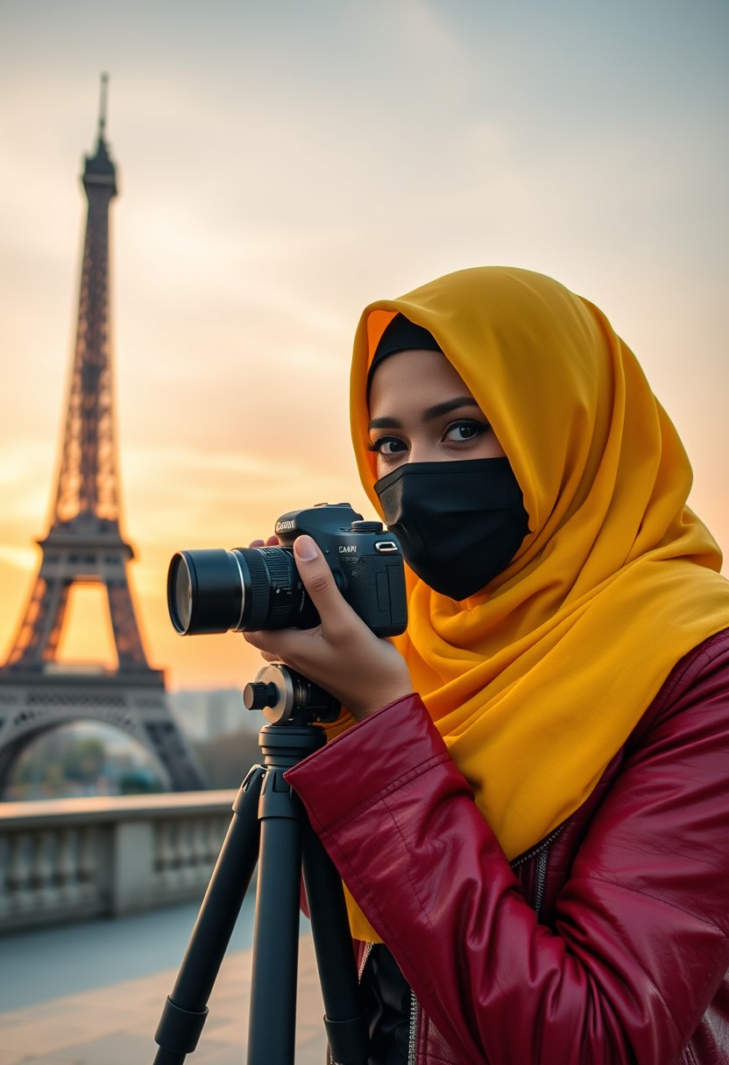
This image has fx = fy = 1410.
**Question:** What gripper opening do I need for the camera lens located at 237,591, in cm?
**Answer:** About 6.4 centimetres.

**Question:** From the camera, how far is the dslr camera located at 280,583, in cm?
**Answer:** About 109.4 centimetres from the camera.

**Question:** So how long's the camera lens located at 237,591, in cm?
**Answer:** Best guess, 10.9 centimetres.

